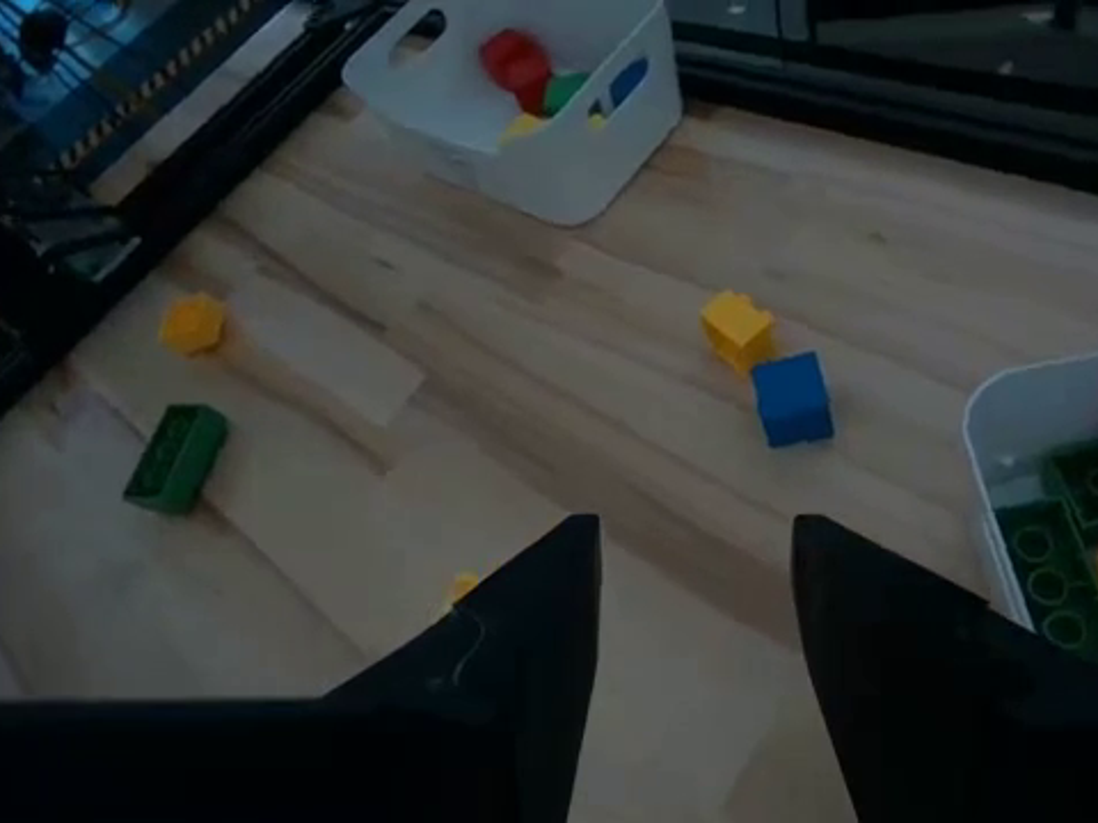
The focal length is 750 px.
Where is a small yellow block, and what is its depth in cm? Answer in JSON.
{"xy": [733, 321], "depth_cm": 35.6}
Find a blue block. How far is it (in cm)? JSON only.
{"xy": [794, 412], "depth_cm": 32.4}
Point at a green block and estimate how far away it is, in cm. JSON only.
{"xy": [163, 488], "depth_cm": 42.5}
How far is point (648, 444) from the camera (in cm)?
37.2
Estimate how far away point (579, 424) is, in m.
0.39
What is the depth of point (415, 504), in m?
0.40
